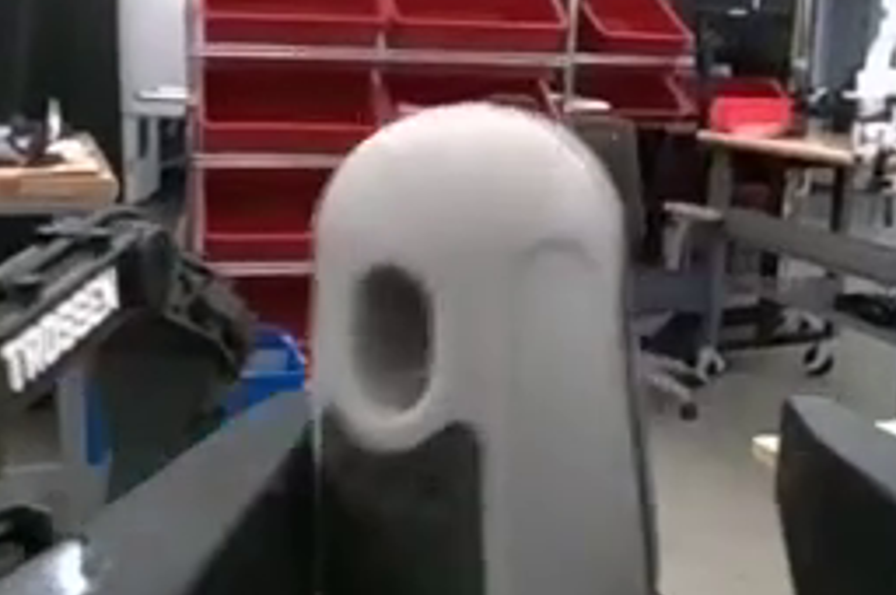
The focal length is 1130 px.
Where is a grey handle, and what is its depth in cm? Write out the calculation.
Position in the image: (481, 484)
Opposite edges: (322, 496), (643, 480)
Span in pixels = sqrt((643 - 322)^2 + (496 - 480)^2) = 321 px
True span: about 2.6 cm
Depth = focal length * true span / span in pixels = 1130 * 2.6 / 321 = 9.2 cm
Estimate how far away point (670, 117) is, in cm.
407.0
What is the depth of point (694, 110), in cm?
414.0
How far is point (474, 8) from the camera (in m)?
3.520
